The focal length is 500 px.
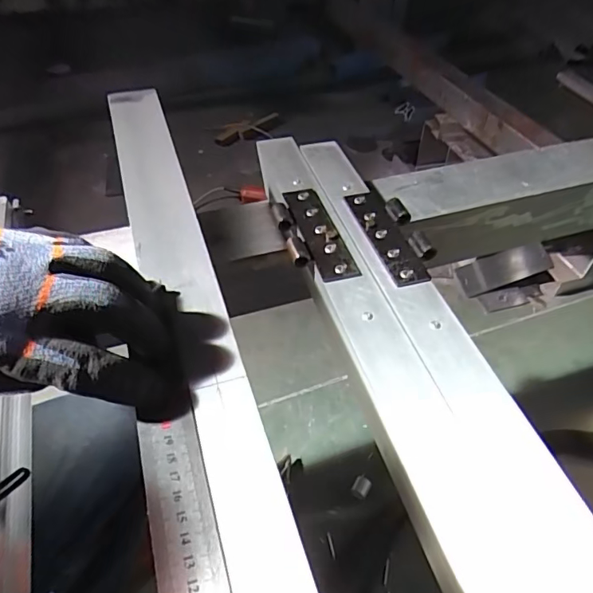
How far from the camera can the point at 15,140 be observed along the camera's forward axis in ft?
4.854

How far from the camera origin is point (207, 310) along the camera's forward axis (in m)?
0.323

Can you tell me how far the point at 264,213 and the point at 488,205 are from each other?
306mm

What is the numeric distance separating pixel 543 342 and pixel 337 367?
51.4 centimetres

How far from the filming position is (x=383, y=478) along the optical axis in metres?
0.920

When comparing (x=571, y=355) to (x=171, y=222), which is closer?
(x=171, y=222)

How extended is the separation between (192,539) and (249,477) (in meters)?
0.039

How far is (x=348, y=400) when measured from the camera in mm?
1062

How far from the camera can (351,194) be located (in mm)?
584

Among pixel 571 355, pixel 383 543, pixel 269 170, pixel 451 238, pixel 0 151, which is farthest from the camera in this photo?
pixel 0 151

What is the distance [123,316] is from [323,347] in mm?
916

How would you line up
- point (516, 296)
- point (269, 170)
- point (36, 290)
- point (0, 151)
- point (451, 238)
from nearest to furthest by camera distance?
1. point (36, 290)
2. point (269, 170)
3. point (451, 238)
4. point (516, 296)
5. point (0, 151)

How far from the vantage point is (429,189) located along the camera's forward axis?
2.237 feet

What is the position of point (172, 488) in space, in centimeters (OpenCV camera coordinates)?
(-5.9, 9.2, 23.8)

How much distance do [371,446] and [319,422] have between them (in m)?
0.121

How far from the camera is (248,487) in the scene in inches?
9.57

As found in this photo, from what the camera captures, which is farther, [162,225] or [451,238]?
[451,238]

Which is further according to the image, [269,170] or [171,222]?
[269,170]

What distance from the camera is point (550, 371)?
1.147m

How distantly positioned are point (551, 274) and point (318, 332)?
0.675 m

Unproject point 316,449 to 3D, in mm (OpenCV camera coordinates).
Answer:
(41, 308, 995)

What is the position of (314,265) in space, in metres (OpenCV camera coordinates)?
(0.018, -0.032, 0.499)

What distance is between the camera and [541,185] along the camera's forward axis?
706mm
